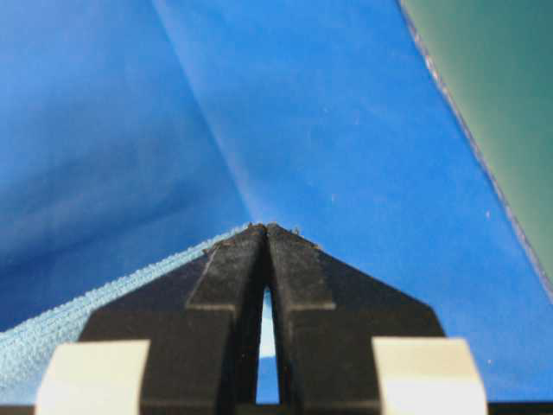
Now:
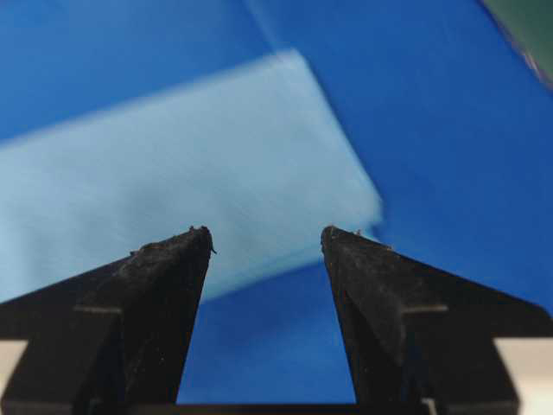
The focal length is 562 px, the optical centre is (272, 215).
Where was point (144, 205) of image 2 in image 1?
out of view
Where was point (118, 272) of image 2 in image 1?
on the gripper
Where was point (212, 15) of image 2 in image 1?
out of view
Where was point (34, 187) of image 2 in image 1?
out of view
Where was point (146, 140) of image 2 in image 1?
out of view
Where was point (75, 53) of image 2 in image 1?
out of view
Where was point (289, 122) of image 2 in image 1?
[141, 119]
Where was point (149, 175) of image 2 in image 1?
out of view
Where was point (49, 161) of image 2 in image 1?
out of view
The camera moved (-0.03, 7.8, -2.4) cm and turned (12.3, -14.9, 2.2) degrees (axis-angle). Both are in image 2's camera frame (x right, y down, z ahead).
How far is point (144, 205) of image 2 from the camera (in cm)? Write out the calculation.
In image 1: out of view, so can't triangulate
Estimated depth ≈ 33.6 cm
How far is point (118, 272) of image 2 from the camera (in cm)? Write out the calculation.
In image 1: it moves with the camera, so can't triangulate
Estimated depth ≈ 10.5 cm
